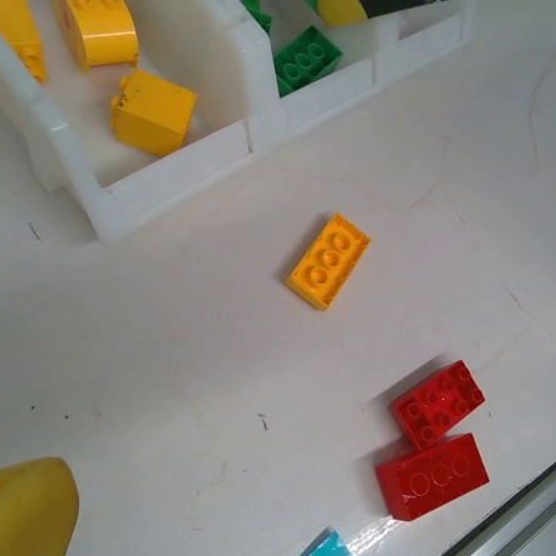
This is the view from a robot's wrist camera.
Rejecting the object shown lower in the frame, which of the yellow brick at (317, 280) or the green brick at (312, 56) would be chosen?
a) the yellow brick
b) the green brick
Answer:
b
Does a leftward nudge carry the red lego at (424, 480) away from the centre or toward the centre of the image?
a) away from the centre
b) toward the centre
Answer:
b
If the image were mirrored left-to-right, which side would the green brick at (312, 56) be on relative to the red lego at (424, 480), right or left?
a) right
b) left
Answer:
a
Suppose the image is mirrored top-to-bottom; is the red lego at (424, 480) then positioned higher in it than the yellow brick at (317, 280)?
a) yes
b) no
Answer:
a
